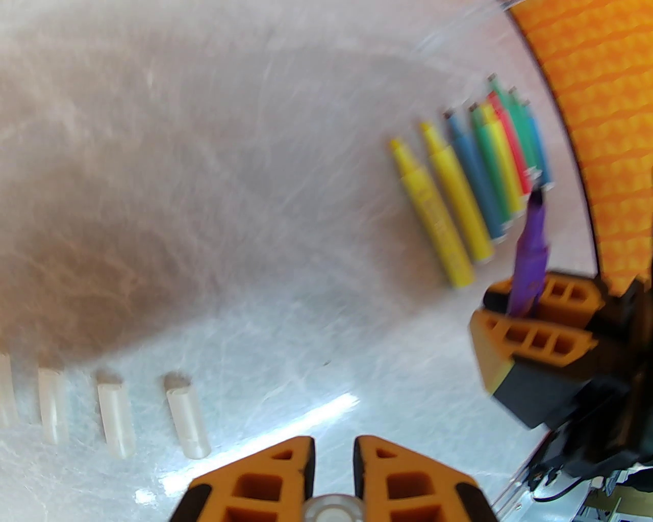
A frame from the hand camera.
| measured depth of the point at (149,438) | 6 inches |
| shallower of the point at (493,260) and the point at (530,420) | the point at (530,420) |
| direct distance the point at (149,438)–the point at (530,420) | 8 inches |
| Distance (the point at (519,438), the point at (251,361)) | 13 inches |
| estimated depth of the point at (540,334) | 5 inches |
